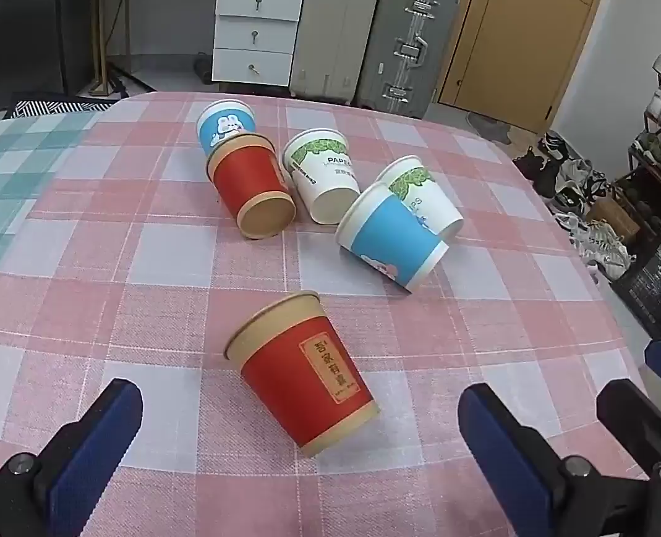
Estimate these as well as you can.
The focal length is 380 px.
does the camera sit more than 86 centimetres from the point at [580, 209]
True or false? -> true
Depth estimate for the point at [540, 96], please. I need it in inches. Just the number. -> 86.2
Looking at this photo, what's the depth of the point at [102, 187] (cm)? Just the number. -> 36.0
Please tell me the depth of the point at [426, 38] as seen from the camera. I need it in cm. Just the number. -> 140.6
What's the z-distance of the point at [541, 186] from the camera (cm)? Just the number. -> 162.5
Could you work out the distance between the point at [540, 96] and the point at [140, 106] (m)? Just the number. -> 2.636
